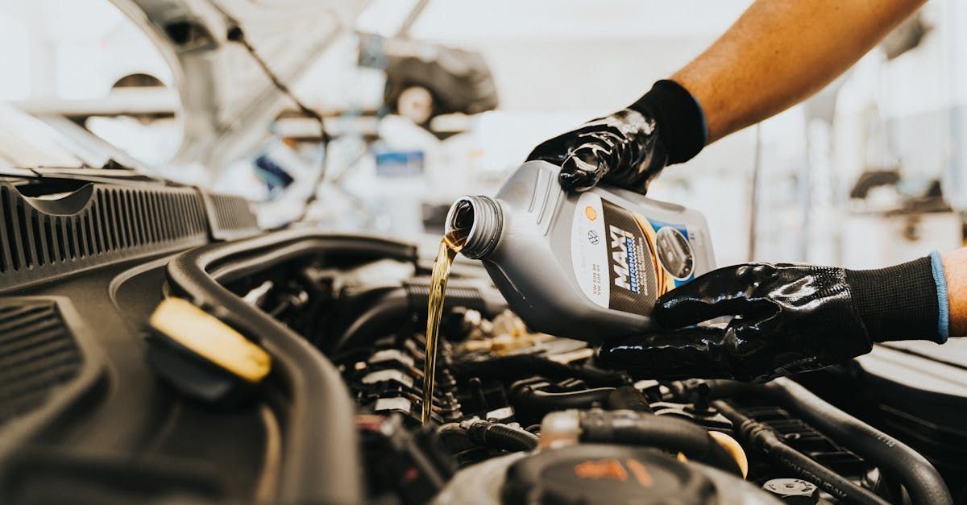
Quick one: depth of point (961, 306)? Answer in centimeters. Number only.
67.4
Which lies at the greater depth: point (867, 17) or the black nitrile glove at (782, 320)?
point (867, 17)
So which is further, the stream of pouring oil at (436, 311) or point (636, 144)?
point (636, 144)
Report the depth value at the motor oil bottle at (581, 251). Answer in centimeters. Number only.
72.2
